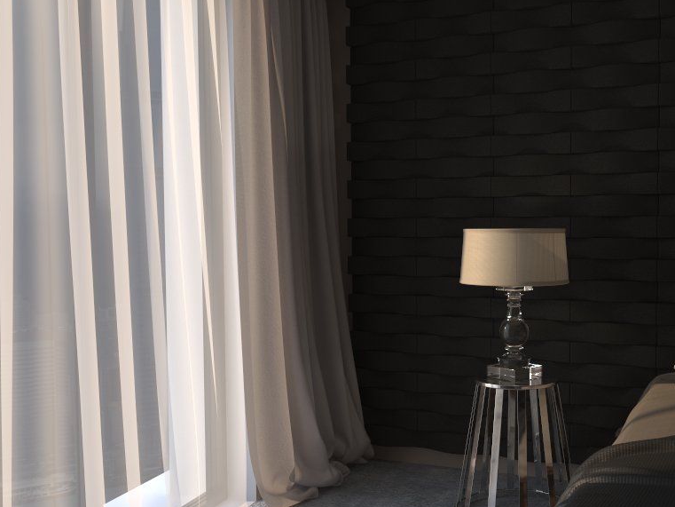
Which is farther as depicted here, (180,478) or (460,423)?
(460,423)

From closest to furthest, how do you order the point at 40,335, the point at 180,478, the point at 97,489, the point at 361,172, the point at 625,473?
1. the point at 625,473
2. the point at 40,335
3. the point at 97,489
4. the point at 180,478
5. the point at 361,172

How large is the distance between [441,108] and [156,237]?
175cm

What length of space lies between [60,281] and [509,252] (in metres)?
1.59

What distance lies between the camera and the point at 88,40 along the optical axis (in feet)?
8.16

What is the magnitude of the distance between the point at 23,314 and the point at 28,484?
47 cm

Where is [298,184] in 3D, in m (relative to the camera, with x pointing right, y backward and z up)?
(-0.18, -3.77, 0.33)

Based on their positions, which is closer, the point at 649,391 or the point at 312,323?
the point at 649,391

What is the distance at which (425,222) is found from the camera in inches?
155

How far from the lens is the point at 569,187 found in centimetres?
356

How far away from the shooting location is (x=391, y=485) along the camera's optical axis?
12.4ft

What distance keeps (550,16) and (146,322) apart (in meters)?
2.29

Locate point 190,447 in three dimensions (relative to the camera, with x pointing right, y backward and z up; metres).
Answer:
(-0.54, -3.00, -0.72)

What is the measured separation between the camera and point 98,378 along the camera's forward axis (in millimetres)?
2575

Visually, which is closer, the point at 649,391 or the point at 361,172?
the point at 649,391

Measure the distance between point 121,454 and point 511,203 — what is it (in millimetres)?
2087

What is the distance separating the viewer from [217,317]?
326 centimetres

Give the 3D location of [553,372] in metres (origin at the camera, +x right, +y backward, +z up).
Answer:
(1.04, -3.65, -0.57)

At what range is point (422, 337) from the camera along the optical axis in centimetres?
397

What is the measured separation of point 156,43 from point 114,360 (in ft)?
3.56

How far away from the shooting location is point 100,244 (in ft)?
8.33

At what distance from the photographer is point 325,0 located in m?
4.29

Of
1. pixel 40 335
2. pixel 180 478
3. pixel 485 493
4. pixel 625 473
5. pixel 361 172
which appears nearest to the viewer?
pixel 625 473
